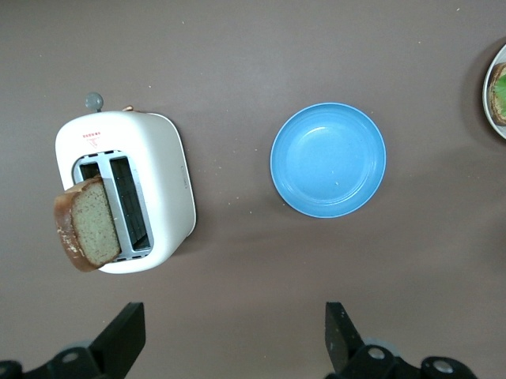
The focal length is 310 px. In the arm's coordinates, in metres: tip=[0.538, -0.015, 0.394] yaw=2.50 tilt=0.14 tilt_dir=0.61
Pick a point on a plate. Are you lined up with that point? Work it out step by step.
Plate: at (329, 151)
Going straight down, the gripper lands at: (259, 178)
Gap right in the picture: about 0.125 m
Gap up in the picture: about 0.047 m
Picture right, in the arm's axes = (cos(yaw), sin(yaw)) = (cos(2.50), sin(2.50)) = (-0.801, 0.598)
Picture up, in the arm's axes = (-sin(yaw), cos(yaw)) = (-0.598, -0.801)
Move = gap right * picture right + gap up * picture up = 0.125 * (-0.801, 0.598) + 0.047 * (-0.598, -0.801) = (-0.128, 0.037) m
Goal = tip + move = (0.538, -0.015) + (-0.128, 0.037) = (0.410, 0.022) m
Distance to move = sqrt((-0.128)^2 + 0.037^2) = 0.133 m
Lined up (within 0.02 m)? 0.133 >= 0.02, so no
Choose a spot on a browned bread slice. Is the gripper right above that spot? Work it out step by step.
Browned bread slice: at (84, 223)
Going straight down, the gripper lands at: (259, 178)
Gap right in the picture: about -0.200 m
Gap up in the picture: about -0.013 m
Picture right, in the arm's axes = (cos(yaw), sin(yaw)) = (cos(2.50), sin(2.50)) = (-0.801, 0.598)
Picture up, in the arm's axes = (-sin(yaw), cos(yaw)) = (-0.598, -0.801)
Move = gap right * picture right + gap up * picture up = -0.200 * (-0.801, 0.598) + (-0.013) * (-0.598, -0.801) = (0.168, -0.109) m
Goal = tip + move = (0.538, -0.015) + (0.168, -0.109) = (0.706, -0.124) m
Distance to move = sqrt(0.168^2 + (-0.109)^2) = 0.200 m
Lined up (within 0.02 m)? 0.200 >= 0.02, so no
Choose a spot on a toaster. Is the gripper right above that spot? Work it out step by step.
Toaster: at (132, 148)
Going straight down, the gripper lands at: (259, 178)
Gap right in the picture: about -0.156 m
Gap up in the picture: about 0.070 m
Picture right, in the arm's axes = (cos(yaw), sin(yaw)) = (cos(2.50), sin(2.50)) = (-0.801, 0.598)
Picture up, in the arm's axes = (-sin(yaw), cos(yaw)) = (-0.598, -0.801)
Move = gap right * picture right + gap up * picture up = -0.156 * (-0.801, 0.598) + 0.070 * (-0.598, -0.801) = (0.083, -0.149) m
Goal = tip + move = (0.538, -0.015) + (0.083, -0.149) = (0.621, -0.164) m
Distance to move = sqrt(0.083^2 + (-0.149)^2) = 0.171 m
Lined up (within 0.02 m)? 0.171 >= 0.02, so no
